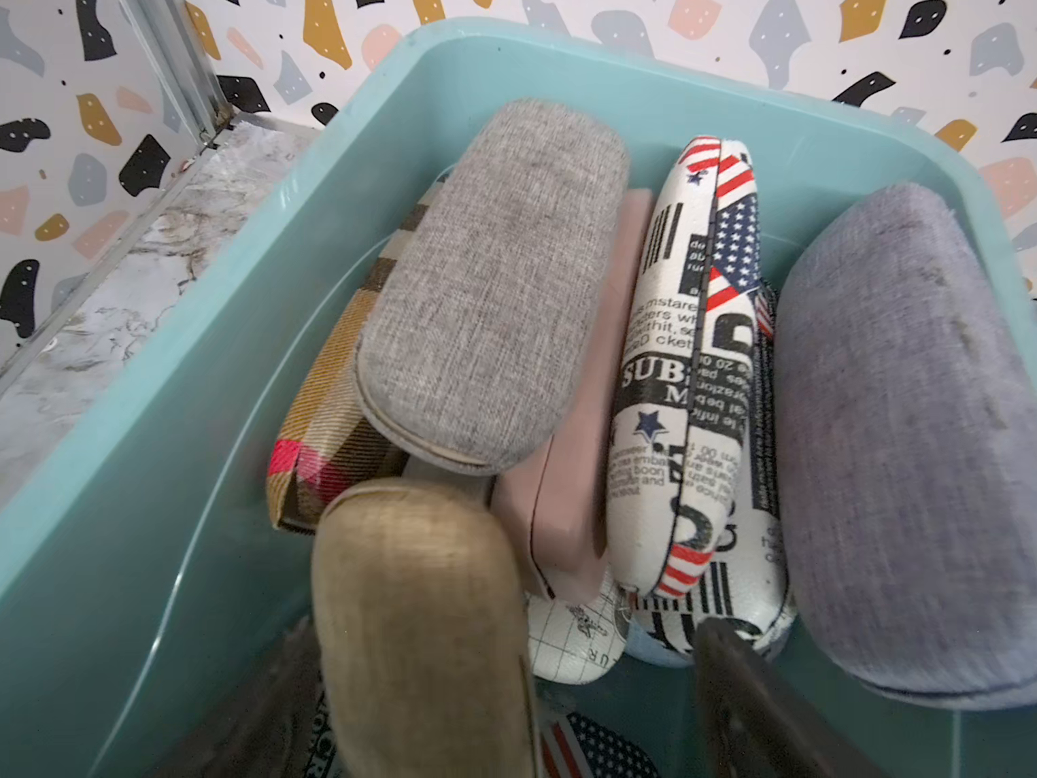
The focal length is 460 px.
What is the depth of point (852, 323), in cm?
14.3
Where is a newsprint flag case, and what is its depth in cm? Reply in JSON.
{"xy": [685, 386], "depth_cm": 12.9}
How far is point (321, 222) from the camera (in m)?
0.15
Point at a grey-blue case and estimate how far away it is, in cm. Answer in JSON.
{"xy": [919, 441], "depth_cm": 11.1}
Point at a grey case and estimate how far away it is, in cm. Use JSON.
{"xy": [494, 279], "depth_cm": 12.8}
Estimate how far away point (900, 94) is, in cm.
32.9
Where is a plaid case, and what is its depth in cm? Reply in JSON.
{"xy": [324, 415], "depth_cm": 13.8}
